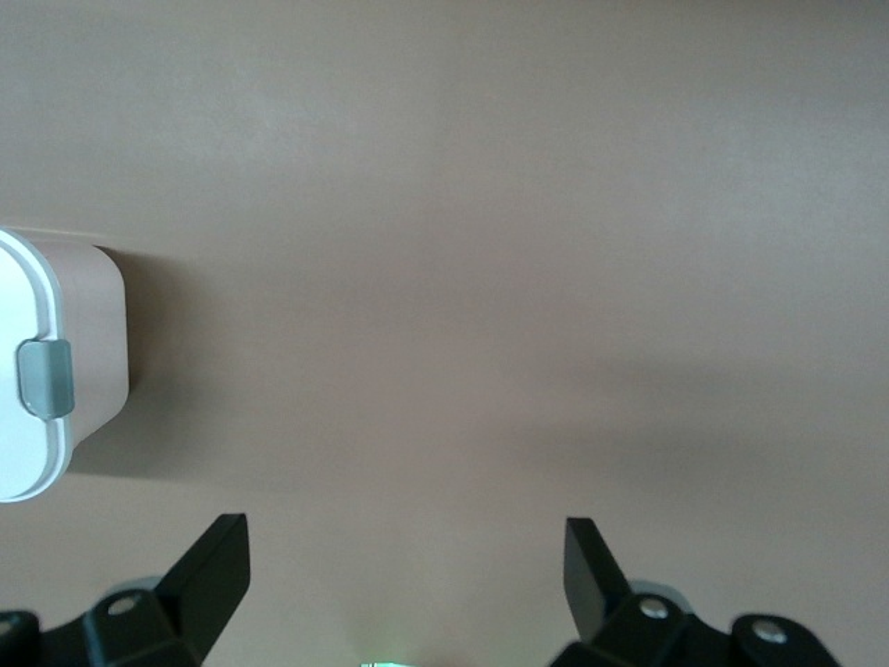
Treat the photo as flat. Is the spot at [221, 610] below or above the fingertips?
Below.

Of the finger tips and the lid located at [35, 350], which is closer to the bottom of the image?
The finger tips.

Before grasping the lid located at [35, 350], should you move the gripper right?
No.

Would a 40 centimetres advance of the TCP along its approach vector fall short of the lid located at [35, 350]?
No.

